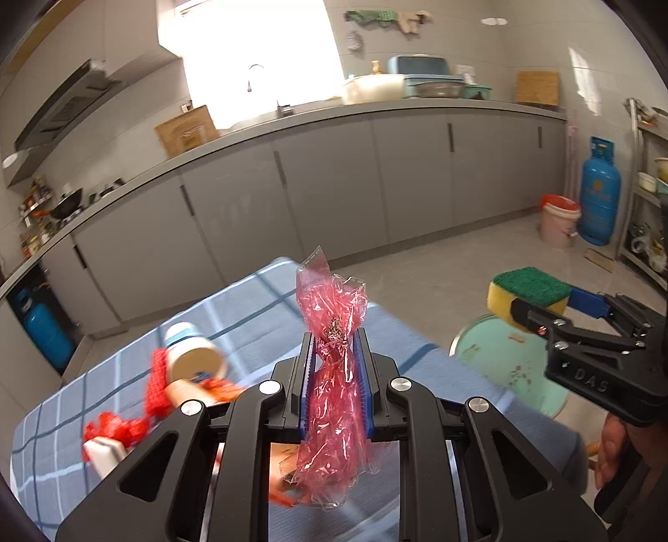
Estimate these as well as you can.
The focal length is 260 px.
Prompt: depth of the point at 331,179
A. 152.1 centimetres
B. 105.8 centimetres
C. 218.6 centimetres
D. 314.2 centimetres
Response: B.

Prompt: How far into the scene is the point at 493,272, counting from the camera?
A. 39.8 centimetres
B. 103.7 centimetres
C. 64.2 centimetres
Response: B.

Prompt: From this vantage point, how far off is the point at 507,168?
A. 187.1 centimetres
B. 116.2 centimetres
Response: B.

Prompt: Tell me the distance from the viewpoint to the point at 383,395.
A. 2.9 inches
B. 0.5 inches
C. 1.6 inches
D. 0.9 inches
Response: A.

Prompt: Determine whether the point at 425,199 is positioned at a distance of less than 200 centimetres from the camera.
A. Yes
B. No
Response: A.

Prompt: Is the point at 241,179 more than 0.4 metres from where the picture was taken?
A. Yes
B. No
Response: A.

